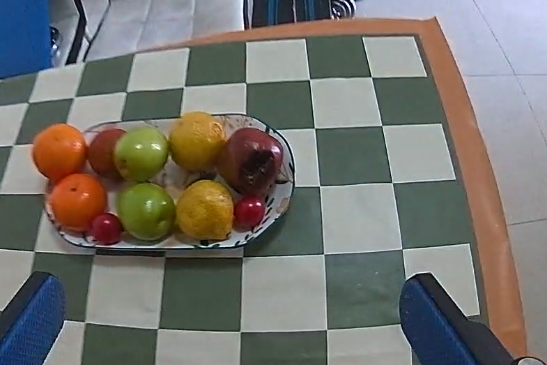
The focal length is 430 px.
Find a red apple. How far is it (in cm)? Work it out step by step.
Location: (251, 158)
Edge pixels: (234, 189), (267, 133)
Size in the image = √((267 - 234)² + (189 - 133)²) = 65 px
Actual size ≈ 6.2 cm
Depth = focal length · actual size / size in the image = 430 · 6.2 / 65 = 41.0 cm
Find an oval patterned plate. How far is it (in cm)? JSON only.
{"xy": [281, 193], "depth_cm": 42.9}
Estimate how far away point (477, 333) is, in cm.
7.9
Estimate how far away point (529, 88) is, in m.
1.343
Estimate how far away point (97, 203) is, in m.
0.429
